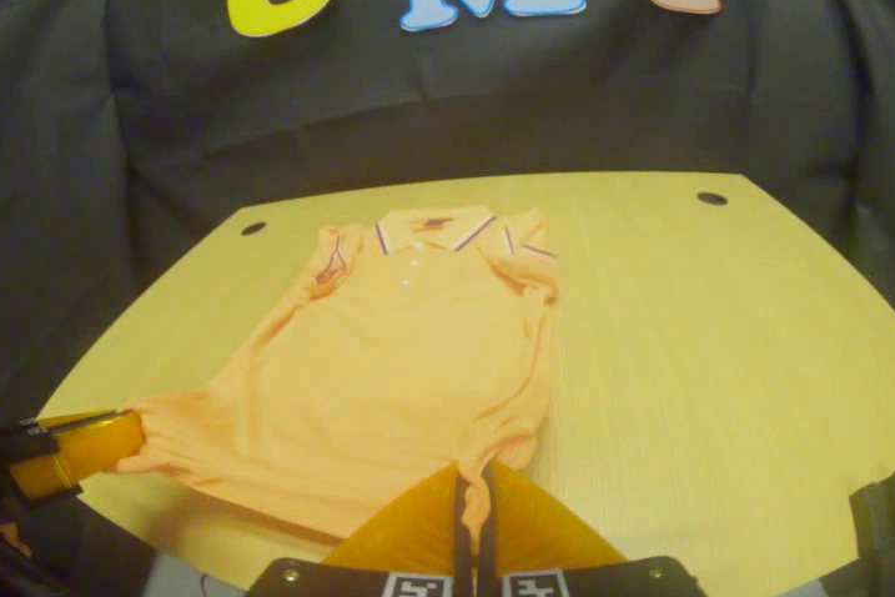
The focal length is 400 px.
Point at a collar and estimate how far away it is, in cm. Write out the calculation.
Pixel: (445, 229)
Edge pixels: (376, 233), (486, 227)
Apparent size = √((486 − 376)² + (233 − 227)²) = 110 px
Real size ≈ 16.0 cm
Depth = focal length × real size ÷ apparent size = 400 × 16.0 ÷ 110 = 58.2 cm
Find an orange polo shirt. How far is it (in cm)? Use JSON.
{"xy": [383, 382], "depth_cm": 34.2}
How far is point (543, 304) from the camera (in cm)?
39.6
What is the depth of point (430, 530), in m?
0.097
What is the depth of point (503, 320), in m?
0.393
